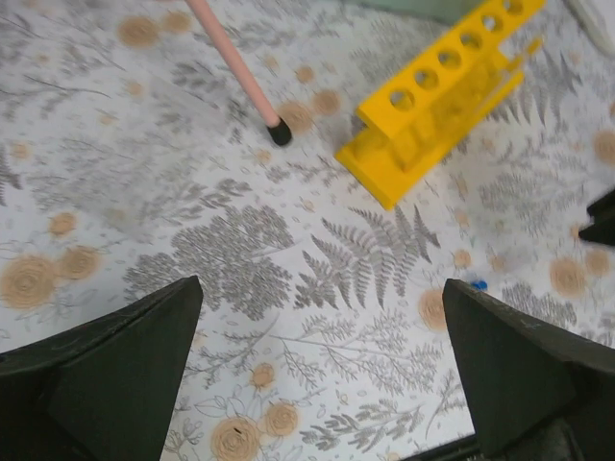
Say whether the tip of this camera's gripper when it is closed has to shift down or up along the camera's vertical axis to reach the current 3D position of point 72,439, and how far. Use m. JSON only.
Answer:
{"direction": "down", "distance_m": 0.018}

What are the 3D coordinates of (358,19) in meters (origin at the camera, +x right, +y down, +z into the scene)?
(0.058, -0.237, 0.463)

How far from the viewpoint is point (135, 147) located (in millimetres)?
396

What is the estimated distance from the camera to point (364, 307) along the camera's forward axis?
0.379m

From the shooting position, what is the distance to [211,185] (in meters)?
0.394

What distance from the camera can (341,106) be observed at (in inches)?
17.01

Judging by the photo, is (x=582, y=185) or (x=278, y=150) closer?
(x=278, y=150)

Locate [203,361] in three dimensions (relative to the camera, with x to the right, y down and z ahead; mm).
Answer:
(-88, 111, 353)

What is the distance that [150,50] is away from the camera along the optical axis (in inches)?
16.71

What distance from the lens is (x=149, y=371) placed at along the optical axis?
0.107 m

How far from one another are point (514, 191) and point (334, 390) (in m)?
0.276

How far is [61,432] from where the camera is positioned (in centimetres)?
7.3

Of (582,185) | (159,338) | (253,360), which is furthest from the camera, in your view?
(582,185)

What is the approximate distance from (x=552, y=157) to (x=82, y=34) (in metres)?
0.510

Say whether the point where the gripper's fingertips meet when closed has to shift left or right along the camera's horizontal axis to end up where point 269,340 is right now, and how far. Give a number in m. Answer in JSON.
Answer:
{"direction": "left", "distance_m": 0.038}

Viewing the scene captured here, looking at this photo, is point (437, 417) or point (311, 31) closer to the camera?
point (437, 417)

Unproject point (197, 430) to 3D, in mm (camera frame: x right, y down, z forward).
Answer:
(-90, 164, 339)

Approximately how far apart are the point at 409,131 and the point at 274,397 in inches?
11.19

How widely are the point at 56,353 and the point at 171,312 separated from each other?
0.140ft

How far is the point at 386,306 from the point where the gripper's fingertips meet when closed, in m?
0.248

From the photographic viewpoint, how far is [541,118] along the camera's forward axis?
0.457 meters

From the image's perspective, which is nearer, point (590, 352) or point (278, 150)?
point (590, 352)

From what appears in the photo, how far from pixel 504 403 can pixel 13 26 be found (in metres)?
0.520

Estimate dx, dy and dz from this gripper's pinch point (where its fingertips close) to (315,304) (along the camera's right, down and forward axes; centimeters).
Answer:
(0.3, 4.7, 22.6)

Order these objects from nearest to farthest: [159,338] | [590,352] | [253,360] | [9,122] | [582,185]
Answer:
[590,352]
[159,338]
[253,360]
[9,122]
[582,185]

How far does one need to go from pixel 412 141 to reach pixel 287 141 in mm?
126

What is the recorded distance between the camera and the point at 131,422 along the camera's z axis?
9.8 centimetres
